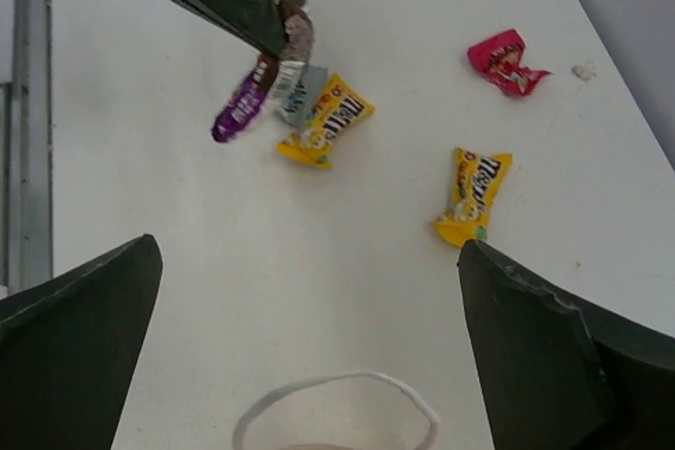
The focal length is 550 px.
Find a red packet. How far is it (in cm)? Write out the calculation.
Pixel: (496, 57)
Endpoints: (487, 40), (529, 93)
Size in the image = sqrt((529 - 487)^2 + (93 - 40)^2) = 68 px
True size: about 8.8 cm
Distance from the camera = focal length * true size / size in the image = 550 * 8.8 / 68 = 71.2 cm
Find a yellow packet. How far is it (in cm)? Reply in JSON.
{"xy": [339, 107], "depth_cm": 61.2}
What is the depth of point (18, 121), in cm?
61.8
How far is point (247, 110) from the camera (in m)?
0.364
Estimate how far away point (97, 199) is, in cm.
57.2
